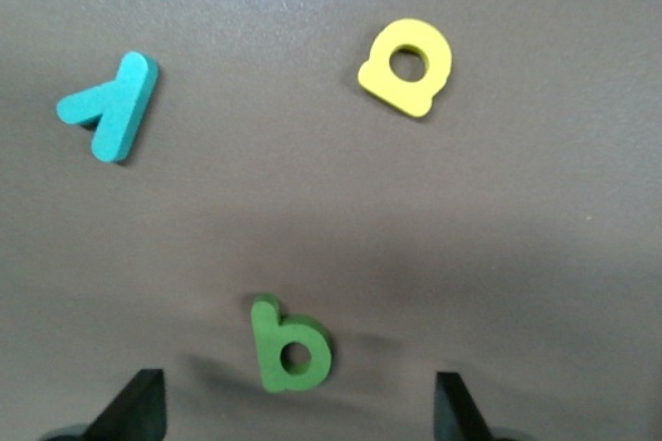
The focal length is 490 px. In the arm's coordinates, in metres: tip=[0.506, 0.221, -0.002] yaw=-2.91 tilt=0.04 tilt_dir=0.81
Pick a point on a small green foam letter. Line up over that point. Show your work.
Small green foam letter: pixel (276, 333)
Going straight down, the gripper lands at: (304, 387)
Error right in the picture ≈ -0.009 m
Error up in the picture ≈ 0.020 m
Picture right, in the arm's axes = (cos(yaw), sin(yaw)) = (cos(-2.91), sin(-2.91)) = (-0.973, -0.230)
Picture up, in the arm's axes = (-sin(yaw), cos(yaw)) = (0.230, -0.973)
Move = error right × picture right + error up × picture up = -0.009 × (-0.973, -0.230) + 0.020 × (0.230, -0.973) = (0.013, -0.017) m
New position = tip + move = (0.506, 0.221) + (0.013, -0.017) = (0.519, 0.204) m
Distance to move = √(0.013² + (-0.017)²) = 0.021 m
Already lined up (within 0.02 m)? 0.021 ≥ 0.02, so no
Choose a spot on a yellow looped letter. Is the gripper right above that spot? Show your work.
Yellow looped letter: pixel (415, 37)
Going straight down, the gripper lands at: (304, 387)
Error right in the picture ≈ 0.036 m
Error up in the picture ≈ 0.112 m
Picture right, in the arm's axes = (cos(yaw), sin(yaw)) = (cos(-2.91), sin(-2.91)) = (-0.973, -0.230)
Picture up, in the arm's axes = (-sin(yaw), cos(yaw)) = (0.230, -0.973)
Move = error right × picture right + error up × picture up = 0.036 × (-0.973, -0.230) + 0.112 × (0.230, -0.973) = (-0.009, -0.117) m
New position = tip + move = (0.506, 0.221) + (-0.009, -0.117) = (0.497, 0.104) m
Distance to move = √((-0.009)² + (-0.117)²) = 0.117 m
Lined up (within 0.02 m)? 0.117 ≥ 0.02, so no
